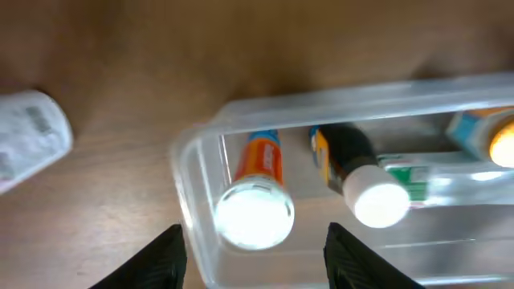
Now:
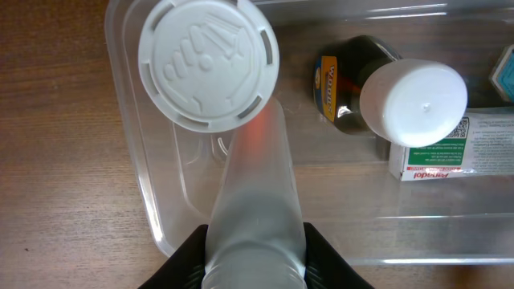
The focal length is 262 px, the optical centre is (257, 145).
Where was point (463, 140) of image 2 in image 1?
[424, 183]
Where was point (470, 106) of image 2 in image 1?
[432, 149]
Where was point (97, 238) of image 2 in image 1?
hidden
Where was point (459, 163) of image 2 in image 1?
[422, 198]
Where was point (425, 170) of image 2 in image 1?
hidden
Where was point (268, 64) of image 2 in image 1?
[289, 212]
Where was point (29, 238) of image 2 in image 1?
[81, 265]
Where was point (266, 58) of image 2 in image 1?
[288, 211]
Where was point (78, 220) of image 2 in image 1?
[122, 249]
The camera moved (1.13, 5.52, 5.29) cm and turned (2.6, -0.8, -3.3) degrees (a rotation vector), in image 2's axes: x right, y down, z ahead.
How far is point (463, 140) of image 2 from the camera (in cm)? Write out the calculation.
Match in image 1: (424, 183)
Lens distortion: small
Without the rotation = (424, 183) rotated by (-2.6, 0.8, 3.3) degrees = (428, 205)
Disparity in y = 205 - 140 = 65 px
Pixels from centre = 205 - 145 = 60 px
Depth = (focal length × move down - pixels from centre × move ahead) / disparity = (262 × 5.52 - 60 × 5.29) / 65 = (1446.24 - 317.4) / 65 = 1128.84 / 65 = 17.4 cm
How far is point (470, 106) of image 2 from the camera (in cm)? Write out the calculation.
Match in image 1: (432, 149)
Lens distortion: small
Without the rotation = (432, 149) rotated by (-2.6, 0.8, 3.3) degrees = (437, 171)
Disparity in y = 171 - 106 = 65 px
Pixels from centre = 171 - 145 = 26 px
Depth = (focal length × move down - pixels from centre × move ahead) / disparity = (262 × 5.52 - 26 × 5.29) / 65 = (1446.24 - 137.54) / 65 = 1308.7 / 65 = 20.1 cm
